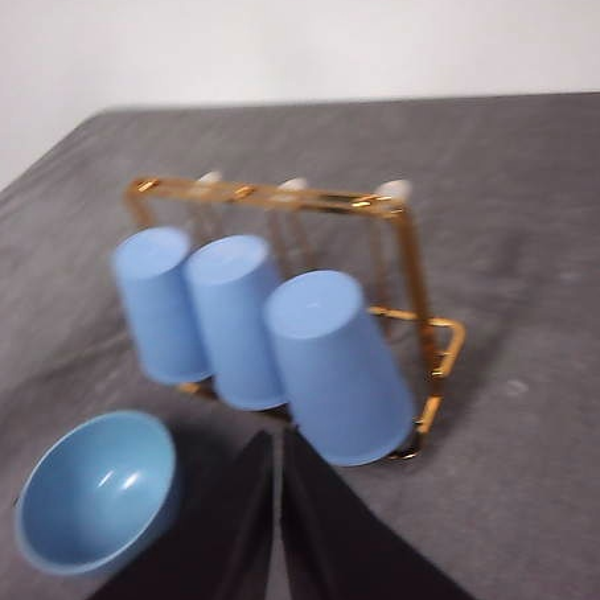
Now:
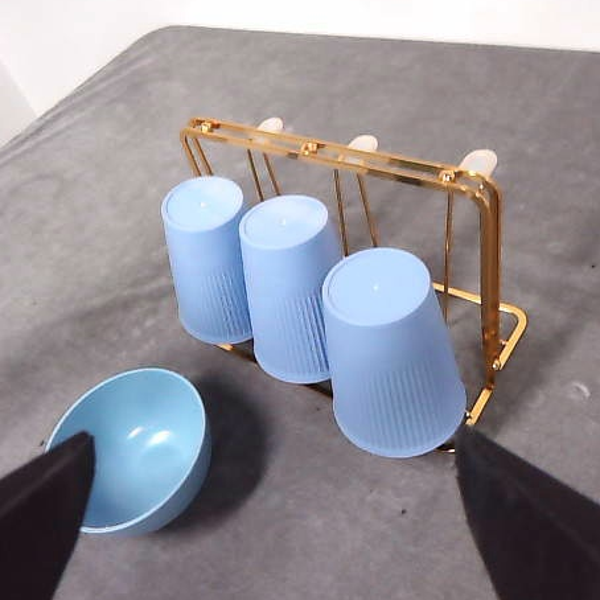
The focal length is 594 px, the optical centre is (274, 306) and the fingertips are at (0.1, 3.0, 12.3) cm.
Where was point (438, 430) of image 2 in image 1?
[388, 432]
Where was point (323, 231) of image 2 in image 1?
[265, 264]
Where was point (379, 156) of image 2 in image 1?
[308, 193]
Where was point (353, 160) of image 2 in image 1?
[285, 198]
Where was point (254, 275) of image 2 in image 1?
[205, 311]
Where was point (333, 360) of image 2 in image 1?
[286, 379]
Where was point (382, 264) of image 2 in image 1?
[317, 284]
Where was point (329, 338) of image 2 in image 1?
[280, 361]
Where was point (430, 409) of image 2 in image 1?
[378, 412]
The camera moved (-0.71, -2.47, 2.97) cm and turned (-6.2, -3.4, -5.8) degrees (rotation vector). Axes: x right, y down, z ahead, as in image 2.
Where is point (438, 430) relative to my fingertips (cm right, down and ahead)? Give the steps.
In image 1: (388, 432)
Lens distortion: small
With the camera's turn undone = (388, 432) rotated by (6.2, 3.4, 5.8) degrees = (412, 380)
Parallax in y = 380 − 430 = -50 px
Pixels from centre = 380 − 306 = 74 px
Depth = (focal length × move down − pixels from centre × move ahead) / parallax = (594 × (-2.47) − 74 × 2.97) / (-50) = (-1467.18 − 219.78) / (-50) = -1686.96 / (-50) = 33.7 cm
Right of the camera = (x − centre x) × depth / focal length = (438 − 274) × 33.7 / 594 = 9.3 cm
Down from the camera = (y − centre y) × depth / focal length = (430 − 306) × 33.7 / 594 = 7.0 cm
Offset = (right, down, depth) − fingertips = (9.3, 7.0, 33.7) − (0.1, 3.0, 12.3) = (9.2, 4.0, 21.4) cm
Would closing now pinch that exact spot? no
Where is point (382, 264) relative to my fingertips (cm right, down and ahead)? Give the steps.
In image 1: (317, 284)
Lens distortion: small
With the camera's turn undone = (317, 284) rotated by (6.2, 3.4, 5.8) degrees = (359, 225)
Parallax in y = 225 − 264 = -39 px
Pixels from centre = 225 − 306 = -81 px
Depth = (focal length × move down − pixels from centre × move ahead) / parallax = (594 × (-2.47) − (-81) × 2.97) / (-39) = (-1467.18 − (-240.57)) / (-39) = -1226.61 / (-39) = 31.5 cm
Right of the camera = (x − centre x) × depth / focal length = (382 − 274) × 31.5 / 594 = 5.7 cm
Down from the camera = (y − centre y) × depth / focal length = (264 − 306) × 31.5 / 594 = -2.2 cm
Offset = (right, down, depth) − fingertips = (5.7, -2.2, 31.5) − (0.1, 3.0, 12.3) = (5.6, -5.2, 19.2) cm
Would closing now pinch that exact spot? no
